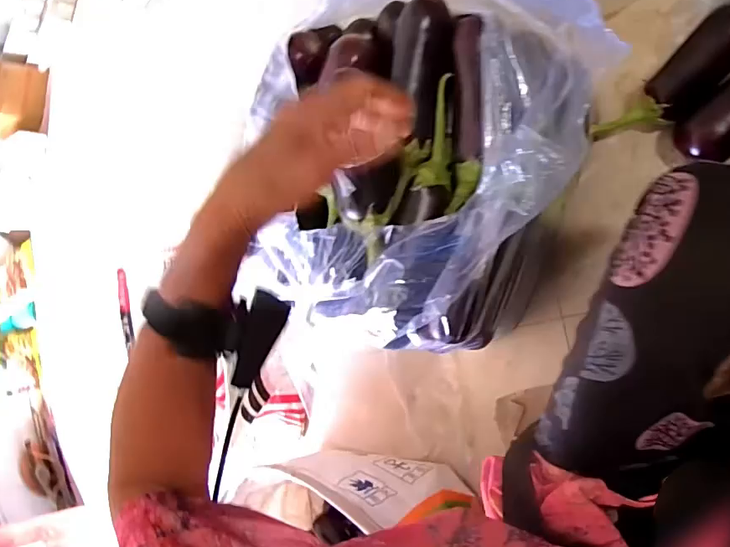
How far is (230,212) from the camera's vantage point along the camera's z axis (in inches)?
11.69

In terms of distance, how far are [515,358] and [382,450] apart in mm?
286

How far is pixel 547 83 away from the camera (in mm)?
459

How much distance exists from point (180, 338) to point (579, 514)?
0.294 metres

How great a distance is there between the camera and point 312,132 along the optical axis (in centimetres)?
30.7

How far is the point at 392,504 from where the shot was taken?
0.707 m

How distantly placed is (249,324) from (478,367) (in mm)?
546

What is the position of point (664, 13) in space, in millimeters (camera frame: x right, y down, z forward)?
(397, -375, 570)

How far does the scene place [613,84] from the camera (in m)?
0.619

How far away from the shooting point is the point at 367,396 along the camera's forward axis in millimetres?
913

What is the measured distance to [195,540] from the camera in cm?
26.0

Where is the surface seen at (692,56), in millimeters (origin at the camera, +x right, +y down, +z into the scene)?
(380, -270, 493)

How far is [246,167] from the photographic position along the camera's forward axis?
0.992 ft

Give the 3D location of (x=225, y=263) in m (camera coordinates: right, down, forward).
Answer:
(-0.087, -0.005, 0.308)

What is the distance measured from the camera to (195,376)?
326 mm
